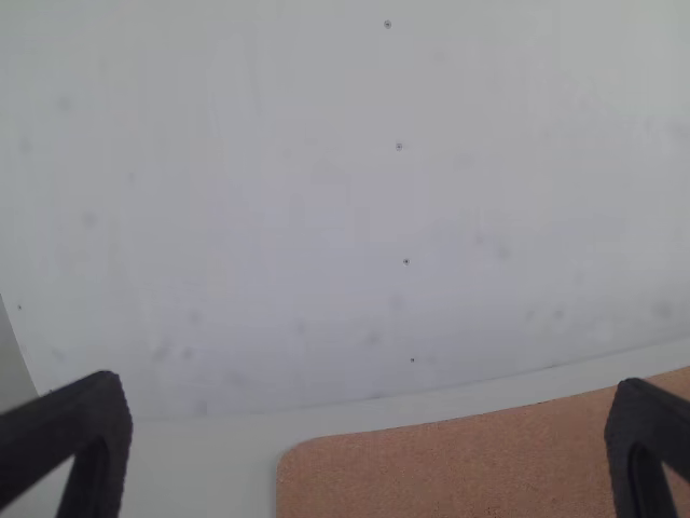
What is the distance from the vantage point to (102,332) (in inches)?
29.77

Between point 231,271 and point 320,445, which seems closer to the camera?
point 320,445

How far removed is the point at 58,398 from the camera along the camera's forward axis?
0.237 feet

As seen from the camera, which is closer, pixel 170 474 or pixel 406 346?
pixel 170 474

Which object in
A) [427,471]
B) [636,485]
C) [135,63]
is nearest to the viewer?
[636,485]

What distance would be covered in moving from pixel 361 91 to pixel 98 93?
327mm

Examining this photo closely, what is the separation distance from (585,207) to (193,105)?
0.52 meters

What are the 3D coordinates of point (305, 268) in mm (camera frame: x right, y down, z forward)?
(-83, -2, 748)

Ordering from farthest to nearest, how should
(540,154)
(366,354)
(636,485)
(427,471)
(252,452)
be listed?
1. (366,354)
2. (540,154)
3. (252,452)
4. (427,471)
5. (636,485)

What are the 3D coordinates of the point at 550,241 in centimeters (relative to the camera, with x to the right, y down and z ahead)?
(23.9, -3.8, 76.6)

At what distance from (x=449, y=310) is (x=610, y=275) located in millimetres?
245

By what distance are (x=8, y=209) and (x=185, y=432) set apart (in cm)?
44.9

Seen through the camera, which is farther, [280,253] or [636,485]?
[280,253]

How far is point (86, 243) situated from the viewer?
27.69 inches

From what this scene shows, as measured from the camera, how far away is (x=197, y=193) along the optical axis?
696 mm

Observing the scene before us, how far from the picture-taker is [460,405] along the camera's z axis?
488 mm

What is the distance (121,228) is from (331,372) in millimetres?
347

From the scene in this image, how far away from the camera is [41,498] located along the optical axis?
384mm

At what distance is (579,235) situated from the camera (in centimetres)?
76.8

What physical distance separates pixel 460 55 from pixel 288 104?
212 mm

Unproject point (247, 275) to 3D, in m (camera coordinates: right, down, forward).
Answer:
(-0.158, 0.008, 0.744)

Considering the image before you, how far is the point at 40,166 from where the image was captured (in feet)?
2.15

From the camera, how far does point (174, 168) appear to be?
2.232 feet
